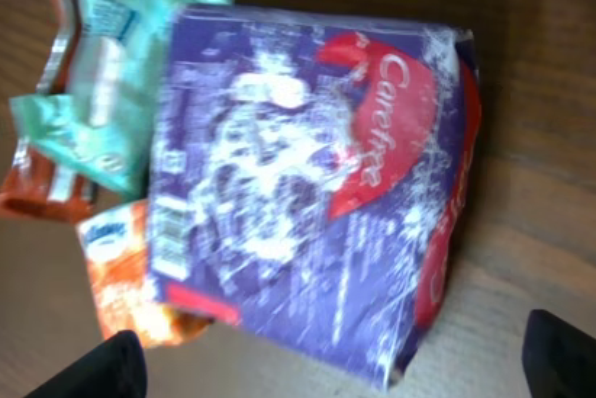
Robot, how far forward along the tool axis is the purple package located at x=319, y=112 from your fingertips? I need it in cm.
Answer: about 7.6 cm
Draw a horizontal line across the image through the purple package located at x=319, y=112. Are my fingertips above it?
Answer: no
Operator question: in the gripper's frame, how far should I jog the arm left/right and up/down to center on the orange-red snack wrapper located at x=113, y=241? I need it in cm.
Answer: 10.4 cm left, 5.0 cm down
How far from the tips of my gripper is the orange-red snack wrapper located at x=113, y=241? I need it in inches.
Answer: about 6.8 in
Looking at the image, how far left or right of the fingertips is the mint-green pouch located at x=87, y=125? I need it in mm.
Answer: 113 mm left
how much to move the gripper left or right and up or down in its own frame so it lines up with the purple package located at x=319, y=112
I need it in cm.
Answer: 0.1 cm left, 3.1 cm up
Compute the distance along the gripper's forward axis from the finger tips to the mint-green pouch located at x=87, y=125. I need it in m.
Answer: about 0.145 m
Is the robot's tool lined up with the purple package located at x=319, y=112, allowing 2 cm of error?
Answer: no
